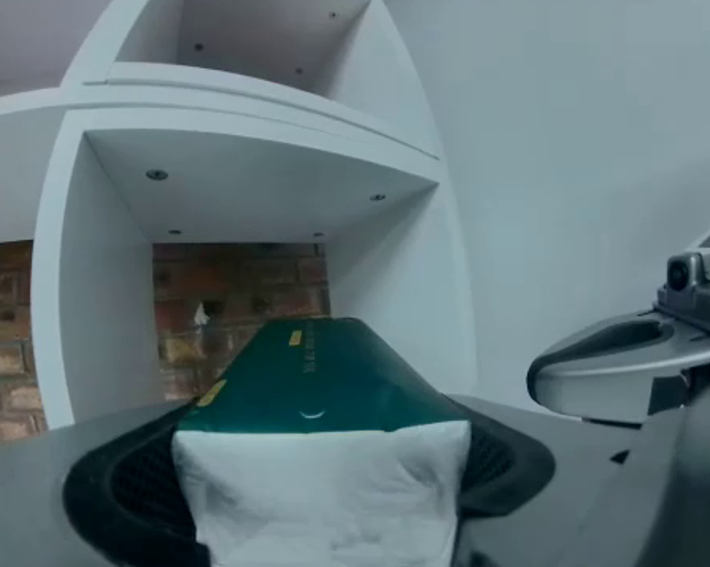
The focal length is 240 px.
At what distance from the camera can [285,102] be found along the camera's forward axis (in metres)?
0.126

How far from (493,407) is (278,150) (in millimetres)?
168

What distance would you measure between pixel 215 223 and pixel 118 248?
105mm

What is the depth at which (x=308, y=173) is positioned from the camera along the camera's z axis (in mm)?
164

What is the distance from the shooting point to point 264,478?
5.8 cm

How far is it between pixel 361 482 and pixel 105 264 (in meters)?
0.184

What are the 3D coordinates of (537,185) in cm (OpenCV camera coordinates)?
(15.0, -7.9, 16.7)

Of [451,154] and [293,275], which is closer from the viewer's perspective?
[451,154]

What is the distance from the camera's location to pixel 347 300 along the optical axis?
1.126ft

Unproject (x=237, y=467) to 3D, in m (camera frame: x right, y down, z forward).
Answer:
(-0.034, 0.057, 0.057)

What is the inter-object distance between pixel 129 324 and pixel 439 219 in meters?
0.286

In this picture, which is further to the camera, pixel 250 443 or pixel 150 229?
pixel 150 229

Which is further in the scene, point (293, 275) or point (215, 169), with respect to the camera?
point (293, 275)

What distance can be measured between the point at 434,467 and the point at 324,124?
7.41 inches

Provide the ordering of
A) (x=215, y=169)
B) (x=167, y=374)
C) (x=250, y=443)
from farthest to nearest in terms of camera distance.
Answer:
(x=167, y=374) → (x=215, y=169) → (x=250, y=443)

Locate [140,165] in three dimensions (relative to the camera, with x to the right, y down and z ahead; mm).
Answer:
(-128, -73, 103)

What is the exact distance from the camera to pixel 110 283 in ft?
0.371

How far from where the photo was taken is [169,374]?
29.7 cm

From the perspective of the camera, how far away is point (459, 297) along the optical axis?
20.3 centimetres

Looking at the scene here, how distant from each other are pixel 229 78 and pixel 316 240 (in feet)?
0.870

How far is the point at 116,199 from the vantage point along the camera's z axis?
0.117 m

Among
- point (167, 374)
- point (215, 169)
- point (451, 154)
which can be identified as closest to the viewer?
point (215, 169)

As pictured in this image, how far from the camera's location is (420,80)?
23.3 cm
